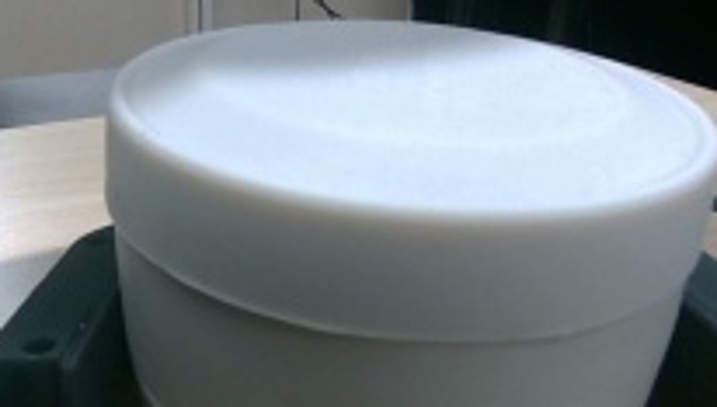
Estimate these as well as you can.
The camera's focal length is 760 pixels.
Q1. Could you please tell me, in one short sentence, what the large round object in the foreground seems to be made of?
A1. It seems to be made of plastic.

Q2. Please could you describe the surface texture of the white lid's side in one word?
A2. Smooth

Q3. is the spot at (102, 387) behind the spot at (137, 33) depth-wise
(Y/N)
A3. N

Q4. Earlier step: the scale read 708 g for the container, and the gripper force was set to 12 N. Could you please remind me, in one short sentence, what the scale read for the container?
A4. The scale read 708 g for the container.

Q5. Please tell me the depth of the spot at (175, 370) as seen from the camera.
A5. approximately 6.5 centimeters

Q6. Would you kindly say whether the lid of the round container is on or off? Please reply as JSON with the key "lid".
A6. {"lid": "on"}

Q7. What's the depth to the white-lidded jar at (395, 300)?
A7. approximately 5.5 centimeters

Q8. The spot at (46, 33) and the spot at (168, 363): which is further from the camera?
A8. the spot at (46, 33)

